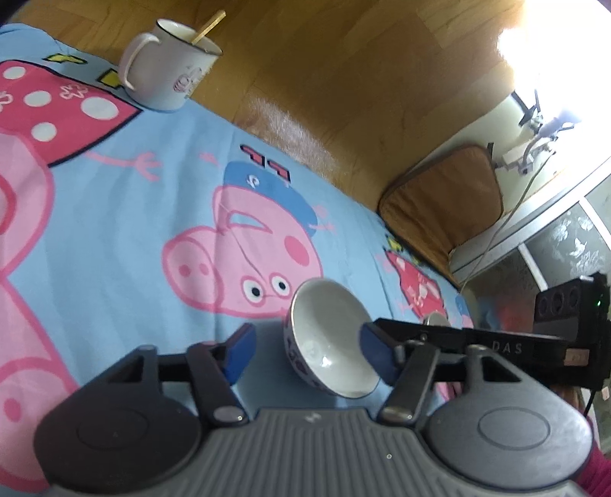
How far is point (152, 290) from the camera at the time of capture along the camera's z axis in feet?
0.499

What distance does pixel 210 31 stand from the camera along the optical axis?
0.284 metres

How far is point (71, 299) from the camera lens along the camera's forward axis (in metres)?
0.109

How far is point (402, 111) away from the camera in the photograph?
44.5cm

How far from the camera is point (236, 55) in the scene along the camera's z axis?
0.323 m

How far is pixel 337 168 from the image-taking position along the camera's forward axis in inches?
19.97

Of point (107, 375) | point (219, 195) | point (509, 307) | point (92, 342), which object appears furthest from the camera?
point (509, 307)

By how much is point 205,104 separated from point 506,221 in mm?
801

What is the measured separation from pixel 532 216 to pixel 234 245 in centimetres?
89.9

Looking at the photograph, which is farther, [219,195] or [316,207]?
[316,207]

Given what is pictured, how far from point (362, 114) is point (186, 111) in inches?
11.80

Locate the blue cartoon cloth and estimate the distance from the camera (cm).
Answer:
[113, 229], 14.9 cm

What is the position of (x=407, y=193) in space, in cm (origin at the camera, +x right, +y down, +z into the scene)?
(20.9, -15.1, 59.2)

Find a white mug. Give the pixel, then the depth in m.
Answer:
(168,69), 0.211 m

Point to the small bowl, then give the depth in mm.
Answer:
[332,336], 213 mm

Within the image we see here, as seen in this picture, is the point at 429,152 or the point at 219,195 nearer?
the point at 219,195

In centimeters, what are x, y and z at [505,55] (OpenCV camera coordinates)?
(35.8, -38.4, 32.8)

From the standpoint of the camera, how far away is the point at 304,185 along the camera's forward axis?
39.0cm

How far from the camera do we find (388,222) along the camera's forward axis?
57.5cm

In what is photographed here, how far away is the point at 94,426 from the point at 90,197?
6.38 inches
